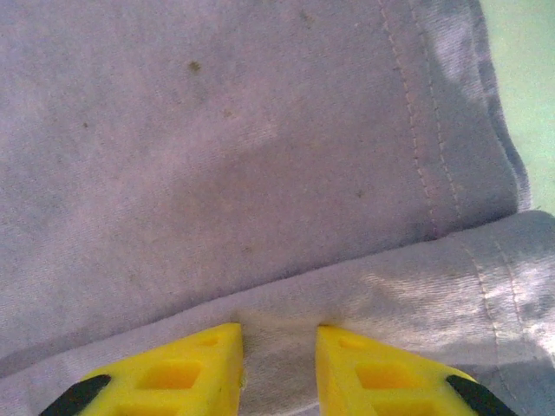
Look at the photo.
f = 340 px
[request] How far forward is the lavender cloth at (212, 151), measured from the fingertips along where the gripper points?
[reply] About 2.0 centimetres.
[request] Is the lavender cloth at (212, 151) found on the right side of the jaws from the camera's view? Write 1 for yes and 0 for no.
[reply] 0
